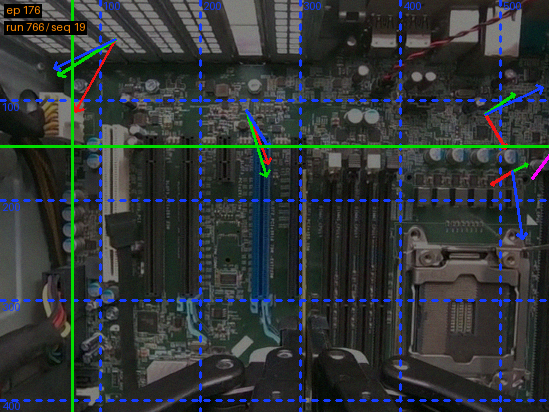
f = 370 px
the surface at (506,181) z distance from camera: 8.1 inches.
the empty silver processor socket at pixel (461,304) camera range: 8.1 inches.
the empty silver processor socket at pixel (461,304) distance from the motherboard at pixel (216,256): 5.7 inches.
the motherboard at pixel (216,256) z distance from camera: 8.3 inches.
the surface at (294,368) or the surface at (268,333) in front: The surface at (294,368).
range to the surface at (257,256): 7.9 inches.
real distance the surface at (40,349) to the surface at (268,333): 4.2 inches.
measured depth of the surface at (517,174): 8.0 inches.
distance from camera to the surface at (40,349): 6.1 inches.
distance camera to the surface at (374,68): 8.1 inches.
